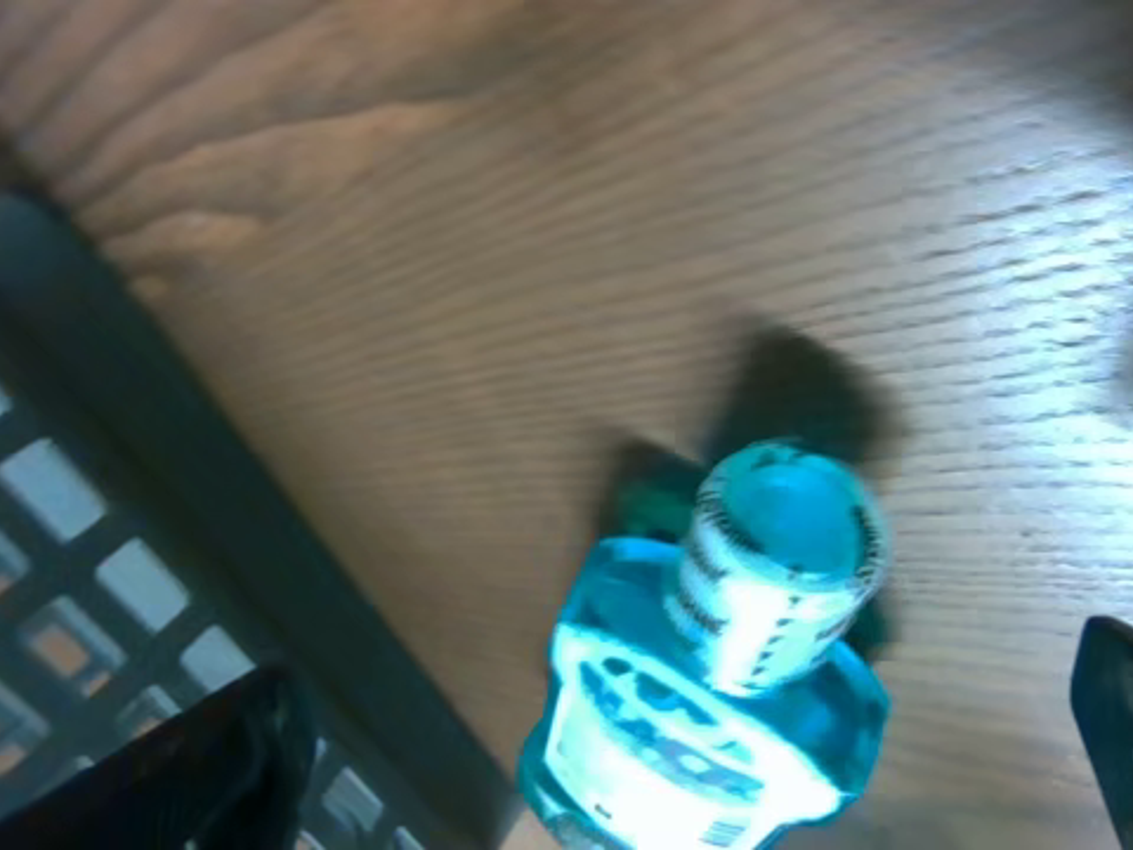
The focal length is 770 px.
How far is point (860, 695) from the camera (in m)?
0.15
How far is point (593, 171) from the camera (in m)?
0.13
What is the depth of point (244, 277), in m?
0.20
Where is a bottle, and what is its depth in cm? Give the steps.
Pixel: (704, 742)
Edge pixels: (551, 646), (848, 646)
Size in pixels = 848 − 551 = 297 px
Real size ≈ 6.1 cm
Depth = focal length × real size ÷ size in pixels = 770 × 6.1 ÷ 297 = 15.8 cm
